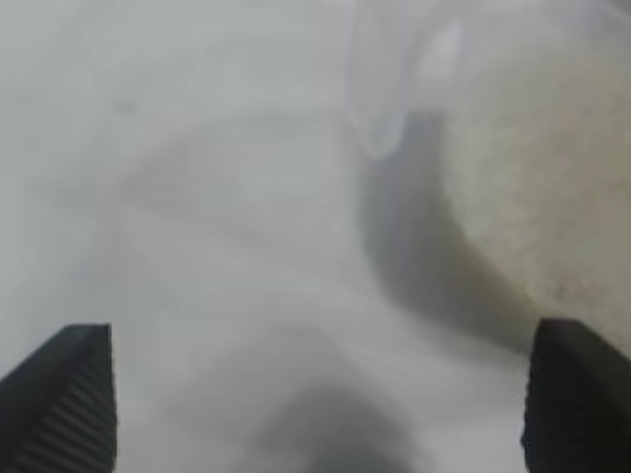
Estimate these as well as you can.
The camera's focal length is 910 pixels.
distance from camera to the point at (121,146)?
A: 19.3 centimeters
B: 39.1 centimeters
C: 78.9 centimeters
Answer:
A: 19.3 centimeters
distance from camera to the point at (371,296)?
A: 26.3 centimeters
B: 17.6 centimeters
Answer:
B: 17.6 centimeters
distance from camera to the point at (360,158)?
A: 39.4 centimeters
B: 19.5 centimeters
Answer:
B: 19.5 centimeters
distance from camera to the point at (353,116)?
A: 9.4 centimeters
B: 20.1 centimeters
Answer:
B: 20.1 centimeters
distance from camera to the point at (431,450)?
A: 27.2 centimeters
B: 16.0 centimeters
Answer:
B: 16.0 centimeters
